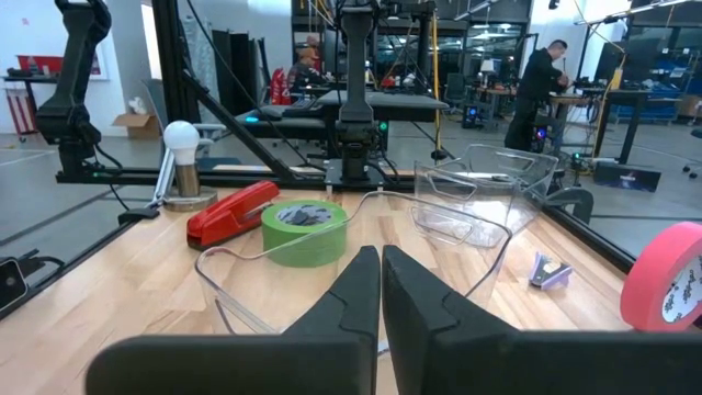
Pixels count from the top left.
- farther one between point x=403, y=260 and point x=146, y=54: point x=146, y=54
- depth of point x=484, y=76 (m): 5.22
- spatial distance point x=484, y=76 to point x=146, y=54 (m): 5.10
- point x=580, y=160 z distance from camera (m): 4.14
